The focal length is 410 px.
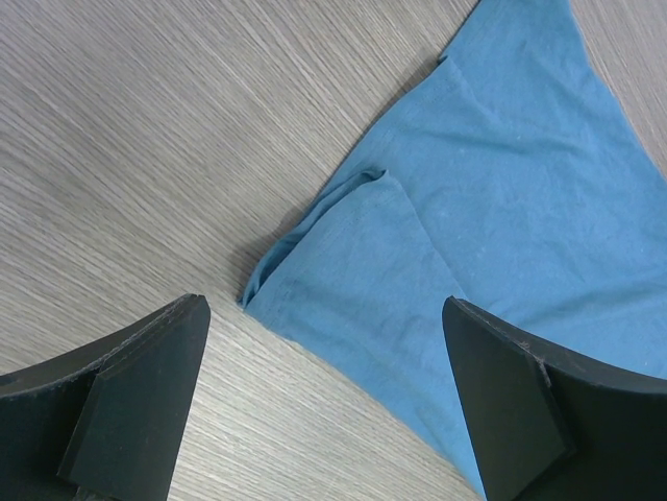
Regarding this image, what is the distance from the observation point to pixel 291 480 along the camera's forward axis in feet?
0.916

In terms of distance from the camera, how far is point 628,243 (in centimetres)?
41.6

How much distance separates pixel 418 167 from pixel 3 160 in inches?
9.38

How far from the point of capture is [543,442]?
0.262 feet

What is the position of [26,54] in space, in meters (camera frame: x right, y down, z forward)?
(-0.144, -0.092, 0.189)

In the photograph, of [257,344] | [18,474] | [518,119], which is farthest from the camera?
[518,119]

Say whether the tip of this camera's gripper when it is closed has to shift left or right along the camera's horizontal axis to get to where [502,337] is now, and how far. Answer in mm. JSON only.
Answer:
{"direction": "right", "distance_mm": 44}

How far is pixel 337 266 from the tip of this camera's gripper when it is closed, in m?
0.114

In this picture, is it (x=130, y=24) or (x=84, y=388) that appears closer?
(x=84, y=388)

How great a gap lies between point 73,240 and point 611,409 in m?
0.229

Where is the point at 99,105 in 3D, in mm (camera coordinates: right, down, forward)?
(-118, -74, 204)

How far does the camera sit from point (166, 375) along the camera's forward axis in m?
0.110

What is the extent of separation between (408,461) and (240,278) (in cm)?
20.5

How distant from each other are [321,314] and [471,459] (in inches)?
7.34

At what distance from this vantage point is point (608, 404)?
0.202 feet

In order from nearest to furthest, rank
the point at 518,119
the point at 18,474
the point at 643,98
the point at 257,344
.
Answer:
the point at 18,474 < the point at 257,344 < the point at 518,119 < the point at 643,98

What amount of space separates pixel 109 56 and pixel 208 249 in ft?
0.360

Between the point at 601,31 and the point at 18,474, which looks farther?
the point at 601,31

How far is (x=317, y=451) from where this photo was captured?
0.286m

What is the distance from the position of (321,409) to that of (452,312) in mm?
177

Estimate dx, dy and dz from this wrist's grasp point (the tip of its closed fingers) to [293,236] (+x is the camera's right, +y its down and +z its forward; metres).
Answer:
(-0.022, -0.028, 0.100)

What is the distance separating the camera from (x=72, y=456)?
0.232ft

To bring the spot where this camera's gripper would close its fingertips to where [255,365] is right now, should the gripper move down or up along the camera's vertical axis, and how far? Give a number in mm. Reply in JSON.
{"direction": "down", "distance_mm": 53}

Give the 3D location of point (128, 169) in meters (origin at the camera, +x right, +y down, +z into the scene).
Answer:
(-0.108, -0.044, 0.213)

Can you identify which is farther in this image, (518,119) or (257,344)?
(518,119)

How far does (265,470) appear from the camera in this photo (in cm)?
27.0

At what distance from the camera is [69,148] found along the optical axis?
0.200 m
